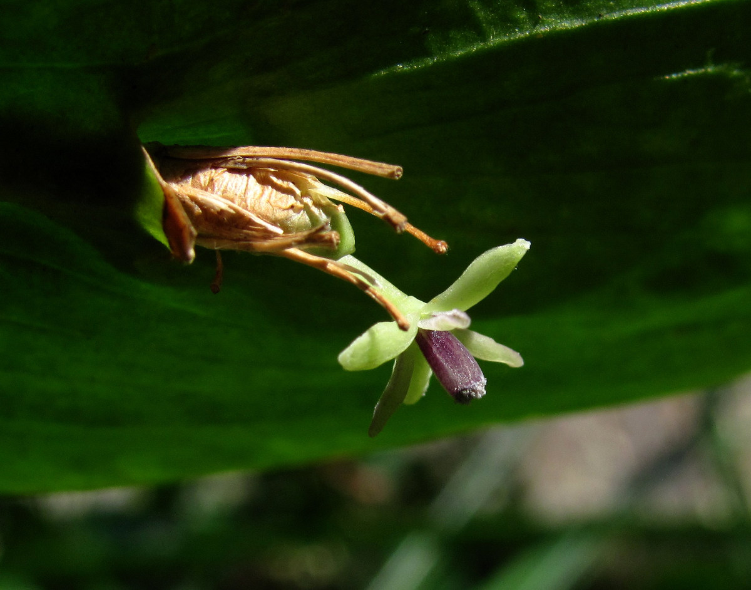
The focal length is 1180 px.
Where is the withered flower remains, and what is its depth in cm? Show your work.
Location: (271, 207)
Endpoints: (153, 173), (445, 245)
Size in pixels = √((445 − 153)² + (245 − 173)²) = 301 px
Physical size ≈ 1.1 cm
Distance = focal length × physical size ÷ size in pixels = 1180 × 1.1 ÷ 301 = 4.3 cm
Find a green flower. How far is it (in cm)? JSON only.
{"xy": [433, 336], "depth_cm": 4.7}
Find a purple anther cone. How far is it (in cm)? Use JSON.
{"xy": [452, 364], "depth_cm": 4.7}
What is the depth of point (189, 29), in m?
0.045
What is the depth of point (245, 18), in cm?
4.5
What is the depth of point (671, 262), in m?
0.061
